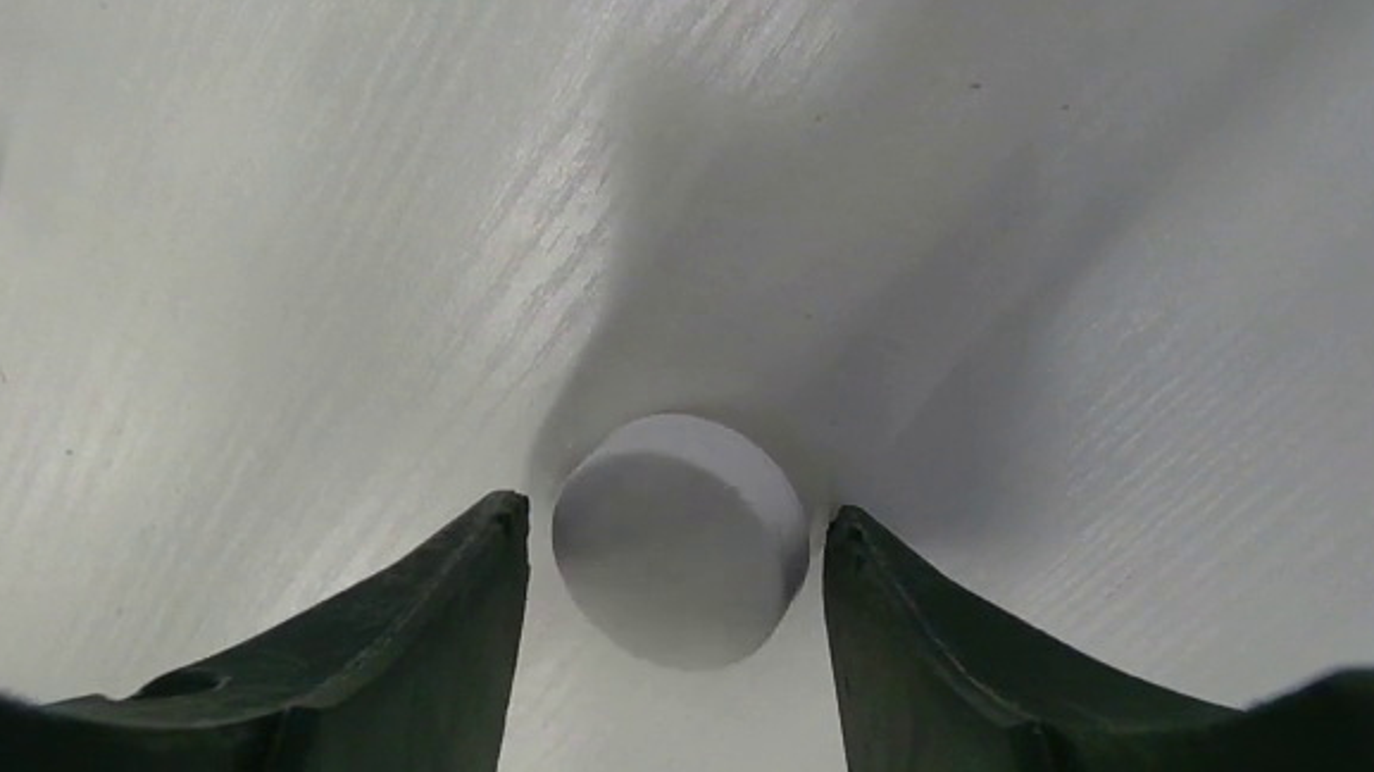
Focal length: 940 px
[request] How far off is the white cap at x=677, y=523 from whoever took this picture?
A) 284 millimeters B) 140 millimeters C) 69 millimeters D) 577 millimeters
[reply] B)
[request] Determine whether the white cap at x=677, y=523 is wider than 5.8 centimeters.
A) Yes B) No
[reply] B)
